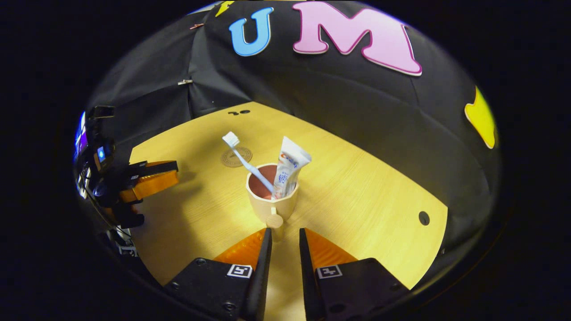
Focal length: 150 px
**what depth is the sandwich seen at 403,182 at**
not found

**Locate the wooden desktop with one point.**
357,196

